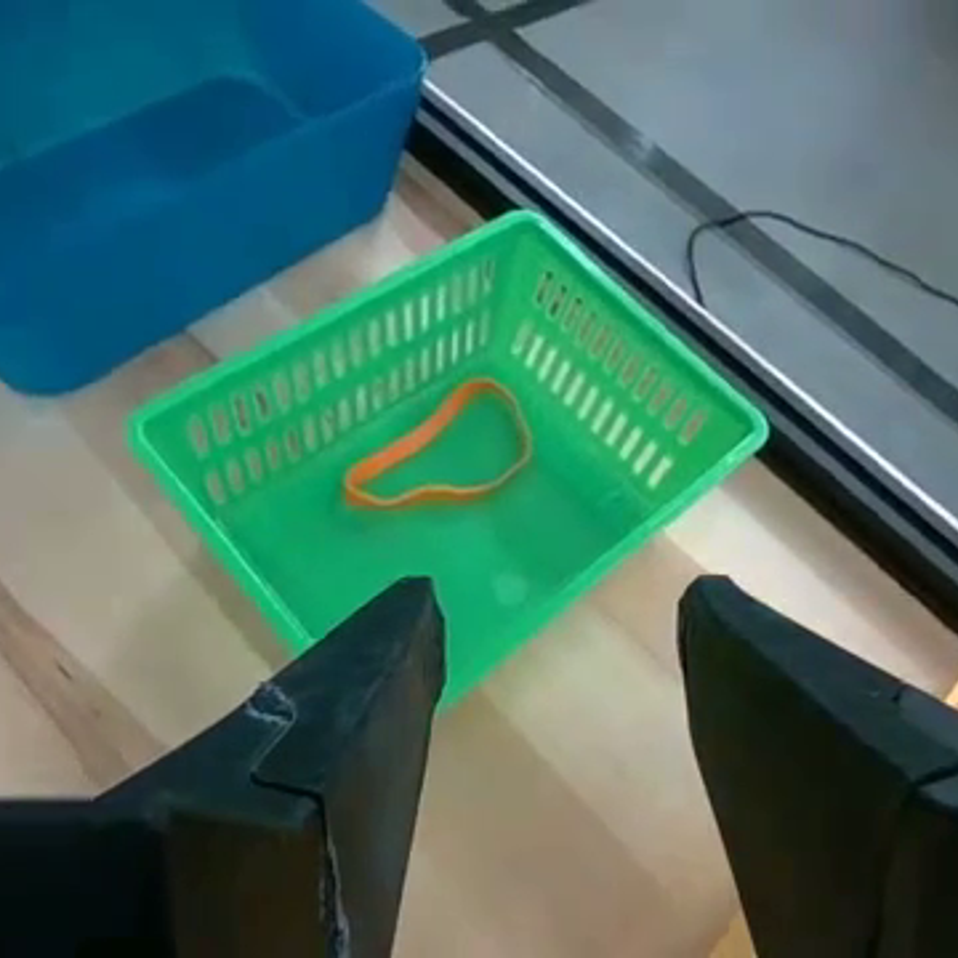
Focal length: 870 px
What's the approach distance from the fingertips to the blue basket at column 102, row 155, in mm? 277mm.
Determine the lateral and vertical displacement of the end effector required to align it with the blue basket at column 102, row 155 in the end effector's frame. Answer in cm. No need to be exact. 17cm to the left / 5cm up.
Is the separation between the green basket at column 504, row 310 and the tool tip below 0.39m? Yes.
